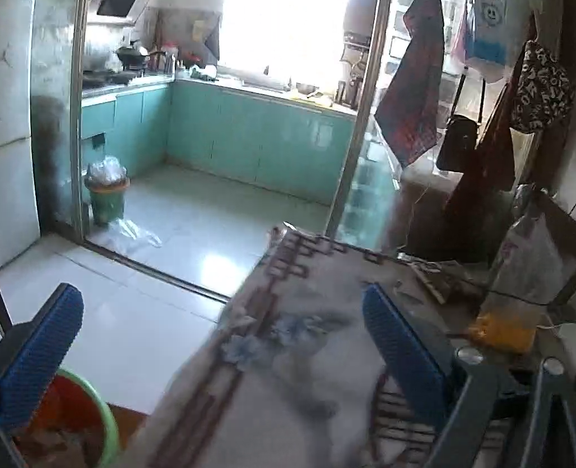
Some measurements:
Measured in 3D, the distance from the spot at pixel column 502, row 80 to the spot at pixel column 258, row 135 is 7ft.
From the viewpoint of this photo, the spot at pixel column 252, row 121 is 8ft away.
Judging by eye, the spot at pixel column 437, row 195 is 4ft from the camera.
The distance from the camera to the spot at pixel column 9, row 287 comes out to 4ft.
